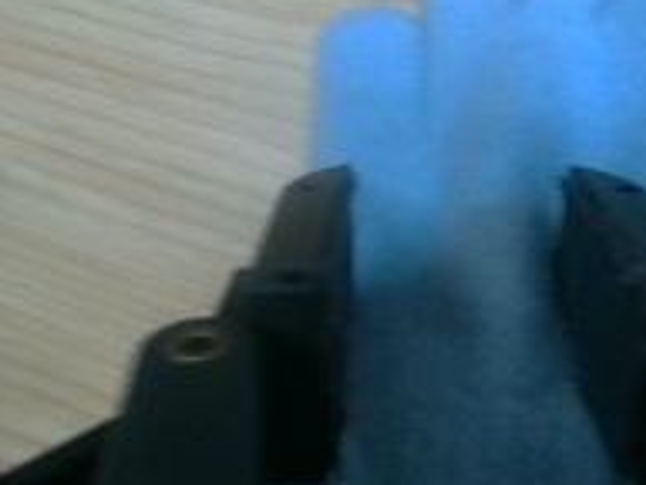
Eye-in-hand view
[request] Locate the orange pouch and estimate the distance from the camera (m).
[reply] no orange pouch visible
[request] What is the distance between the camera and the fluffy light-blue glove at pixel [617, 31], in m? Leave out the unit.
[reply] 0.103
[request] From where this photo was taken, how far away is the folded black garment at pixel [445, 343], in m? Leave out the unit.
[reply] folded black garment not visible
